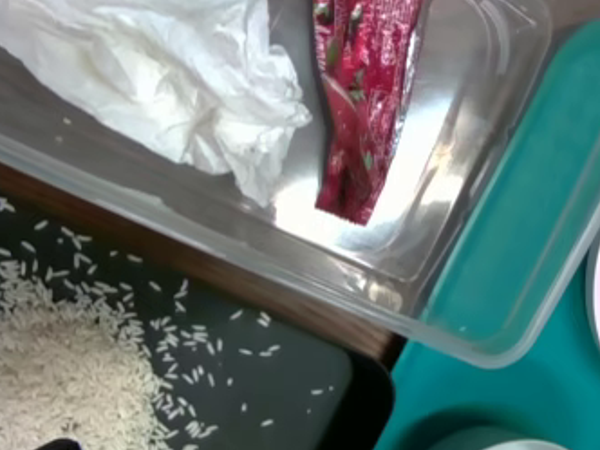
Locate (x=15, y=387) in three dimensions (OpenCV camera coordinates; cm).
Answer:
(-13.2, 7.7, 28.7)

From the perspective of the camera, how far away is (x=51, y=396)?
29.0 centimetres

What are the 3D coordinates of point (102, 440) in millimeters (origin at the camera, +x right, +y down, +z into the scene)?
(-97, 107, 296)

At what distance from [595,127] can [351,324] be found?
156 mm

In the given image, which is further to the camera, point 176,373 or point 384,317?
point 176,373

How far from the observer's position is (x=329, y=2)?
274 millimetres

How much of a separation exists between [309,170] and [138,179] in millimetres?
81

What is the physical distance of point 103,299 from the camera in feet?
0.951

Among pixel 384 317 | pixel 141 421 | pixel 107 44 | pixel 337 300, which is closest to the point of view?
pixel 384 317

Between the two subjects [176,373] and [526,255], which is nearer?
[526,255]

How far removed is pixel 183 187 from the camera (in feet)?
0.943

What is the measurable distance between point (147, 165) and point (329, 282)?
10.5cm

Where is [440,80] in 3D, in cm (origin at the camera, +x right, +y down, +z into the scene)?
(7.4, -7.5, 30.6)

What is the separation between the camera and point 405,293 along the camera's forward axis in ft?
1.031

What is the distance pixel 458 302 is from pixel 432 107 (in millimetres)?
103

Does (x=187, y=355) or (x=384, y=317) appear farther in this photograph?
(x=187, y=355)

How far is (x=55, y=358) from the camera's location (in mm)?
288

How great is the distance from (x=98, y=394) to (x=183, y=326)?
0.052 metres

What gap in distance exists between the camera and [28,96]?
273mm

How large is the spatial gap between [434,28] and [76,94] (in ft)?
0.568

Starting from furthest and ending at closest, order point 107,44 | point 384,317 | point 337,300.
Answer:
point 337,300, point 107,44, point 384,317

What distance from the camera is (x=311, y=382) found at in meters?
0.313

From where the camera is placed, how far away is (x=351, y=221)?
0.282 m
